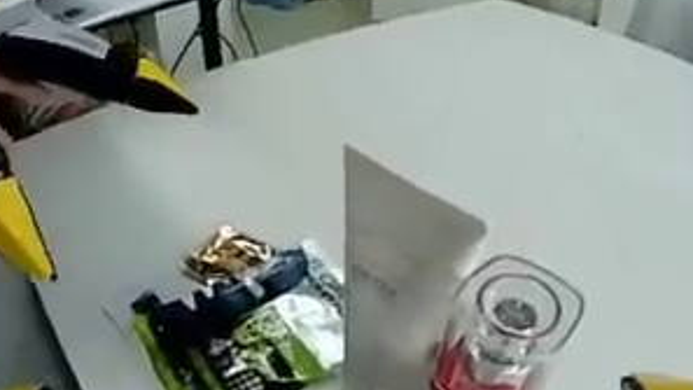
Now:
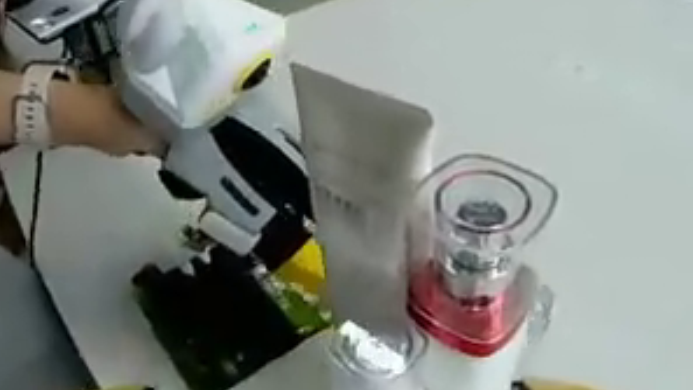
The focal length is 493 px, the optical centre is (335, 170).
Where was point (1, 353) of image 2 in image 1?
out of view
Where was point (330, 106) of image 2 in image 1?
[379, 196]
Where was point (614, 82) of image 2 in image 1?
[614, 150]
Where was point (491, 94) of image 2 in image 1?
[495, 152]
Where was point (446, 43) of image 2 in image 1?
[454, 92]
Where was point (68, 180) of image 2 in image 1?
[67, 191]
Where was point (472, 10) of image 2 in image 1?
[480, 60]
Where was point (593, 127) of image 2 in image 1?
[591, 195]
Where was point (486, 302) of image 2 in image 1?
out of view
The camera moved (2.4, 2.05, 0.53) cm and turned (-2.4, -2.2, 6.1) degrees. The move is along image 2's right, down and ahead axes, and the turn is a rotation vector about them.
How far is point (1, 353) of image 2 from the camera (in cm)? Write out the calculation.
Same point in image 1: out of view, so can't triangulate
Depth: about 27.6 cm
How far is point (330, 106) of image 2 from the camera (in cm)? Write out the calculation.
Same point in image 1: (379, 196)
Lens distortion: small
Without the rotation = (379, 196) rotated by (2.4, 2.2, -6.1) degrees = (399, 170)
Parallax in x = 399 - 330 = 69 px
Pixels from centre = 399 - 335 = 64 px
Depth = (focal length * move right - pixels from centre * move ahead) / parallax = (493 * 2.4 - 64 * 0.53) / 69 = (1183.2 - 33.92) / 69 = 1149.28 / 69 = 16.7 cm
